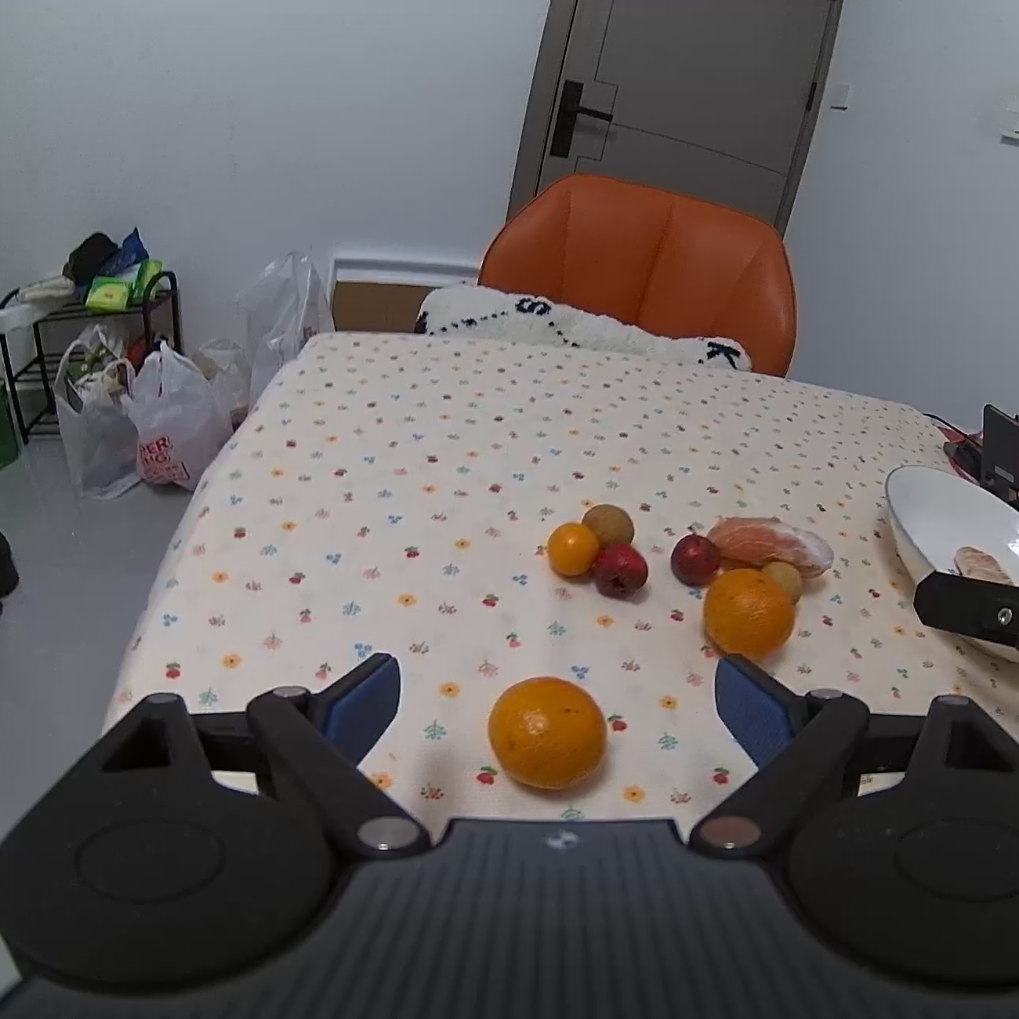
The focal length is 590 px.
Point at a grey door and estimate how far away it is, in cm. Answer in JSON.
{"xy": [676, 94], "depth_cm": 133.0}
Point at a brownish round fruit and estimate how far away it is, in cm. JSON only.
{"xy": [608, 525], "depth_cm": 28.8}
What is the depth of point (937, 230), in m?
1.035
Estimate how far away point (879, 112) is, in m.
1.127
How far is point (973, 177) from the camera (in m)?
0.890
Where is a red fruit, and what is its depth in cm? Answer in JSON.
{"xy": [695, 559], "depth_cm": 28.5}
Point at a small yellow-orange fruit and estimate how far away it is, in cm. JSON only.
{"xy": [572, 549], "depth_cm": 27.0}
